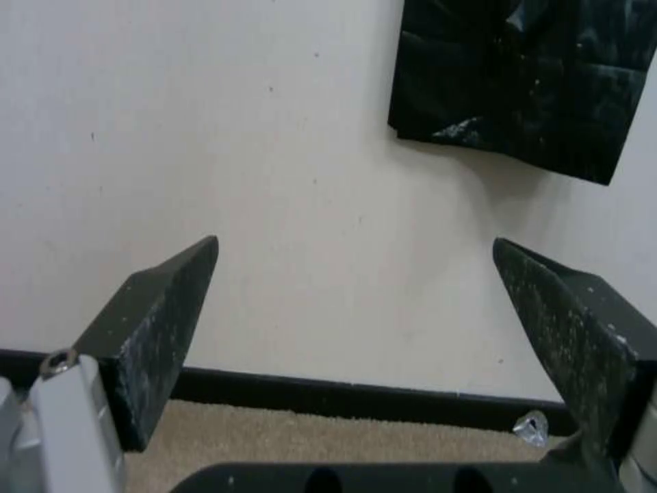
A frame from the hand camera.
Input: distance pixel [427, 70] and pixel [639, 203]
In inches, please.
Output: 15 inches
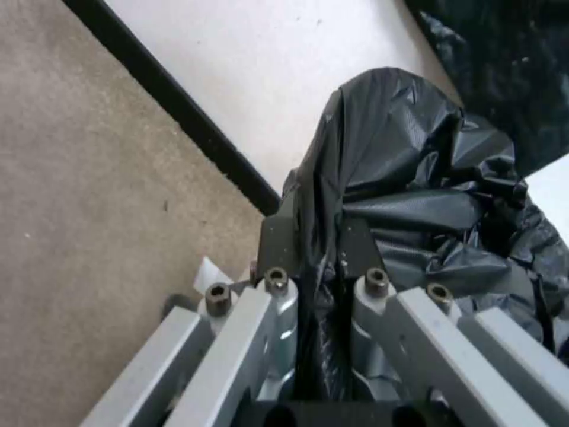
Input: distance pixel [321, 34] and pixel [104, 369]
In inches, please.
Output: 18 inches
